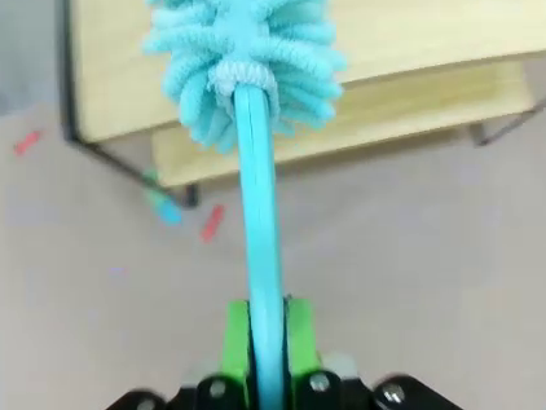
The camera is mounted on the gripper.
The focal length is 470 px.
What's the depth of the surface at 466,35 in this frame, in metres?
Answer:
0.268
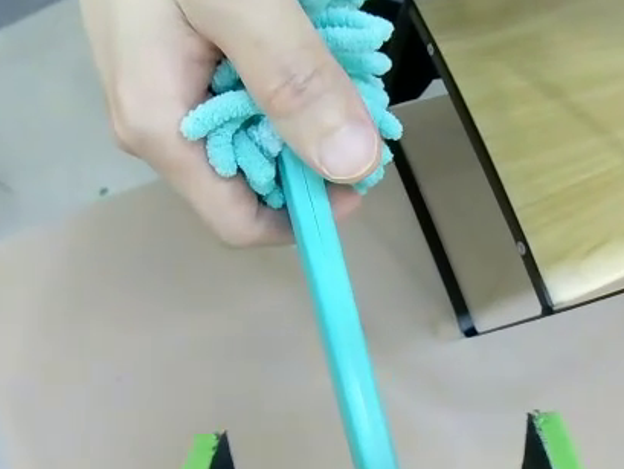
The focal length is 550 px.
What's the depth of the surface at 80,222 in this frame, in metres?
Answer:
0.445
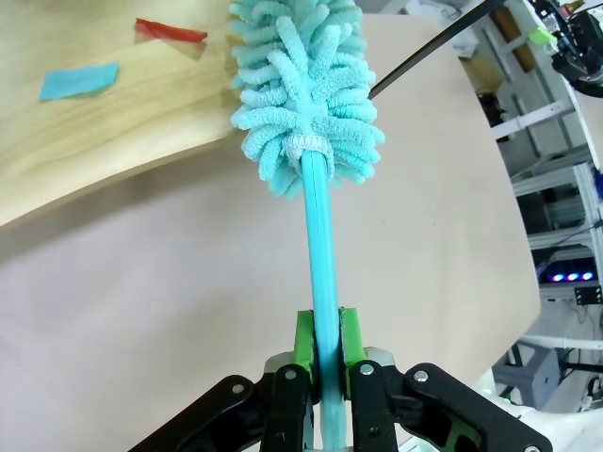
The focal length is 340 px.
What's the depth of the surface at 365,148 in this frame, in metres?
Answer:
0.140
